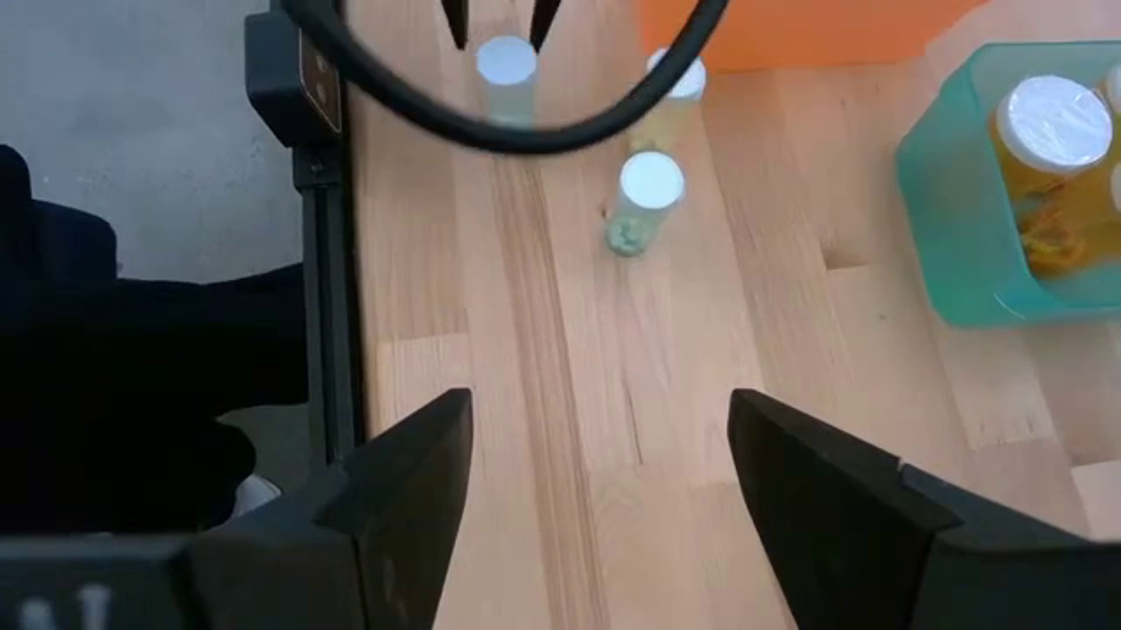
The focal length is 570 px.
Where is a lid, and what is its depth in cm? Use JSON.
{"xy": [1053, 114], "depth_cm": 24.8}
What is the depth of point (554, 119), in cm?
31.6
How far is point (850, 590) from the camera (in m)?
0.072
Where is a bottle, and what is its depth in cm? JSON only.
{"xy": [652, 177], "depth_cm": 24.0}
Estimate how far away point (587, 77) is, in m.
0.324
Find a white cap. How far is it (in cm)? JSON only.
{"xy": [503, 58], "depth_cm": 25.2}
